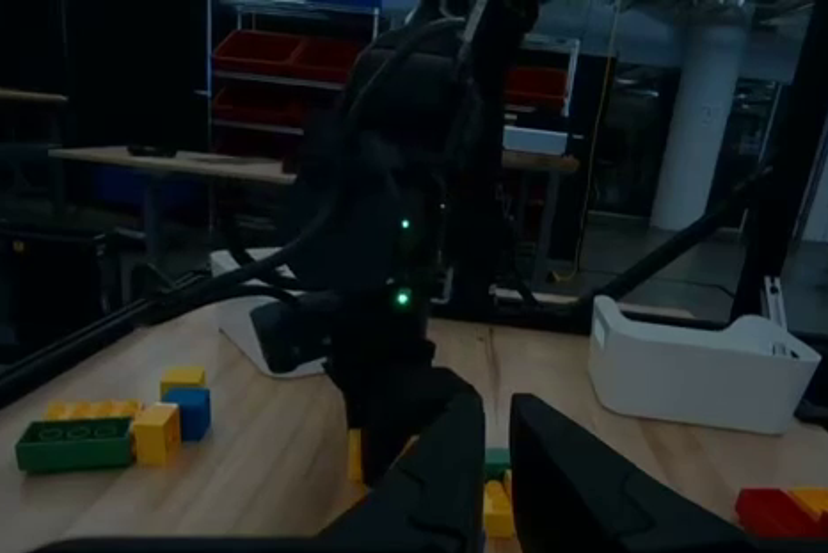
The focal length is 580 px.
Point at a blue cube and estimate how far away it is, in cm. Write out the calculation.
Pixel: (191, 399)
Edge pixels: (186, 388), (186, 440)
Apparent size = 440 - 388 = 52 px
Physical size ≈ 3.8 cm
Distance = focal length × physical size / apparent size = 580 × 3.8 / 52 = 42.4 cm
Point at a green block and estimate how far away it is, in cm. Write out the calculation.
Pixel: (64, 445)
Edge pixels: (72, 420), (75, 468)
Apparent size = √((75 - 72)² + (468 - 420)²) = 48 px
Physical size ≈ 3.3 cm
Distance = focal length × physical size / apparent size = 580 × 3.3 / 48 = 39.9 cm
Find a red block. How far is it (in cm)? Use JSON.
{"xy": [772, 514], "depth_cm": 38.1}
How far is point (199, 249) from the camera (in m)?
3.591
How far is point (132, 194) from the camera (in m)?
3.381
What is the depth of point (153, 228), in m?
3.196
